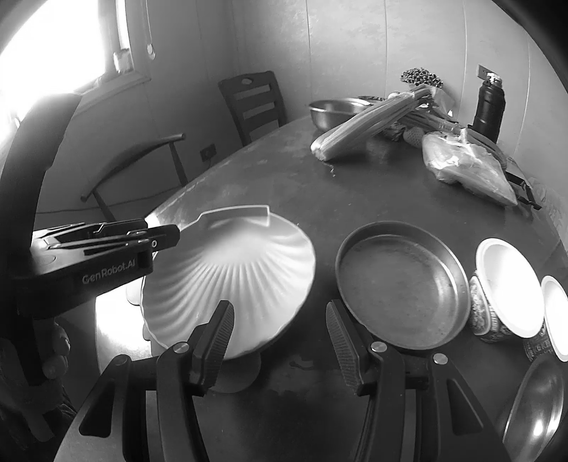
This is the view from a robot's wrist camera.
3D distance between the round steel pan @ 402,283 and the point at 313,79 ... 118.5 centimetres
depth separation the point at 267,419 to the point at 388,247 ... 9.4 centimetres
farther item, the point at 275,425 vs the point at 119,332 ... the point at 119,332
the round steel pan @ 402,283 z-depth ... 18.5 centimetres
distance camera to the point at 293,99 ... 104.9 centimetres
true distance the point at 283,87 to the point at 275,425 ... 138.7 centimetres
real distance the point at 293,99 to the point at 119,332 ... 131.8 centimetres
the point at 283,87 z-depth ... 101.6 centimetres
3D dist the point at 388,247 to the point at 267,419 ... 19.9 centimetres
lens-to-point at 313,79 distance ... 90.3 centimetres
